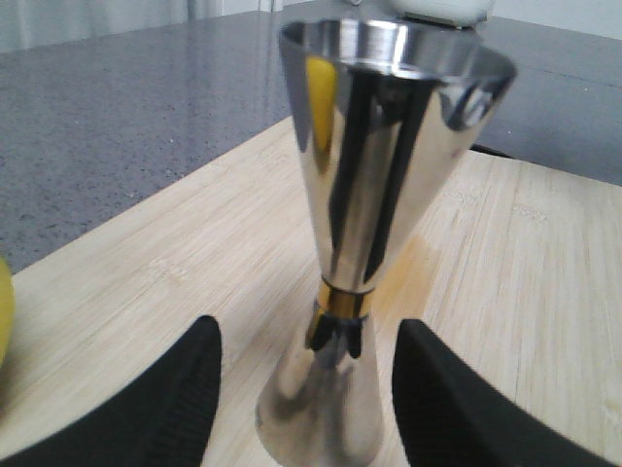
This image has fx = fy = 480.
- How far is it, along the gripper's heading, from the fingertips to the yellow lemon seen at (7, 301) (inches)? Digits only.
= 1.1
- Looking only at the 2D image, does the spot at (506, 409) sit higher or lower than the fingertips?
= lower
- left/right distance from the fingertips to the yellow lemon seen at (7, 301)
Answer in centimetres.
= 8.9 to the left
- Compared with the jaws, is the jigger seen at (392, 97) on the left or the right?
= right
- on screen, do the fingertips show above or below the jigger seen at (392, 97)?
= below
